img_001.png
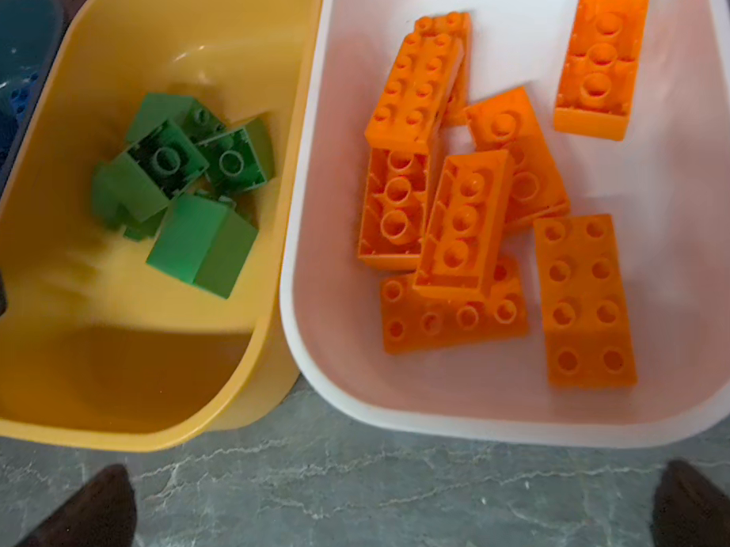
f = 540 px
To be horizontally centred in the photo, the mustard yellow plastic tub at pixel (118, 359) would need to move right.
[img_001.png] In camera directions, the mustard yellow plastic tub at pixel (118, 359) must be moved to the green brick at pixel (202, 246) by 5.4 centimeters to the right, 5.9 centimeters up and 2.7 centimeters back.
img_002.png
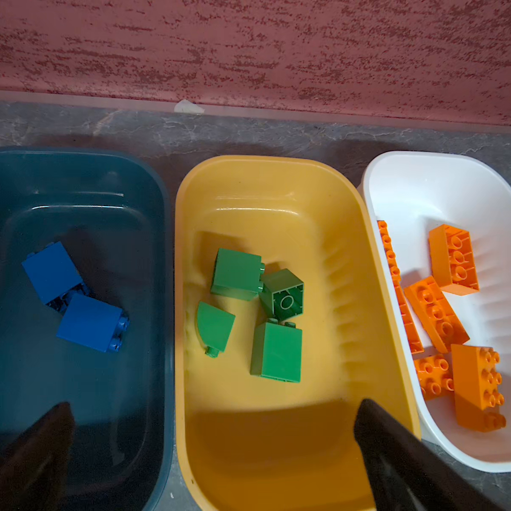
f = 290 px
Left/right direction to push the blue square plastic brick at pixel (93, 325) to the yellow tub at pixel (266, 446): right.
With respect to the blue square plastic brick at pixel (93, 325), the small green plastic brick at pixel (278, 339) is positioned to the right in the frame.
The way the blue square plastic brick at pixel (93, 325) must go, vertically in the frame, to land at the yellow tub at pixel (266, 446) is down.
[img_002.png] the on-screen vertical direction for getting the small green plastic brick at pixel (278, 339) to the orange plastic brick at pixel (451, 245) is up
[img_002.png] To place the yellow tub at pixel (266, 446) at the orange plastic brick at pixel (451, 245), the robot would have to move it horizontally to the right in the image.
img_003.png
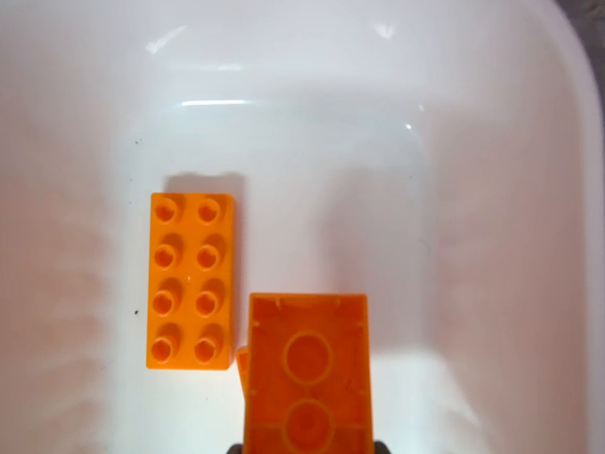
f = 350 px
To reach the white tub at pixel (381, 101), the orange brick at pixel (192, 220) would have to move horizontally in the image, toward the right.
